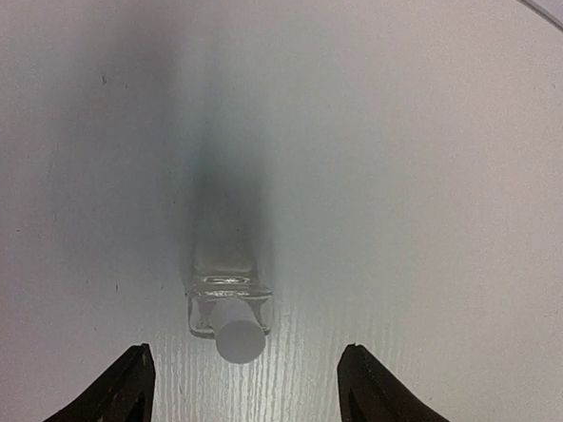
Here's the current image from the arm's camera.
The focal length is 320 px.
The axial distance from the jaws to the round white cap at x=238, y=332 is 0.7 in.
